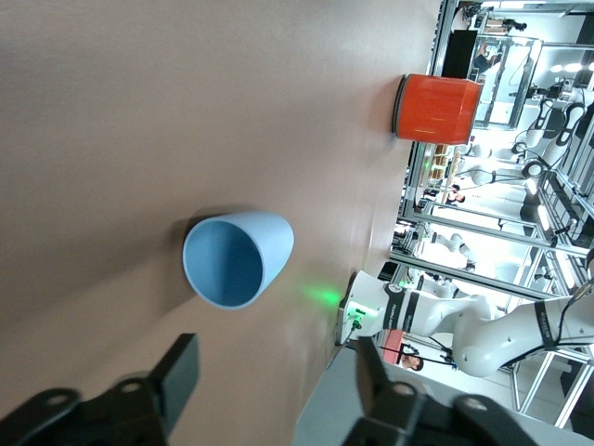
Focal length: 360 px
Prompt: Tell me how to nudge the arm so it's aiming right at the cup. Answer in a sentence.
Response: To face the cup head-on, the hand should translate 5.4 cm to the left and 1.1 cm up.

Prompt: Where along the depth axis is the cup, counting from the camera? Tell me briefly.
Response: The cup appears at a camera distance of 36.8 cm.

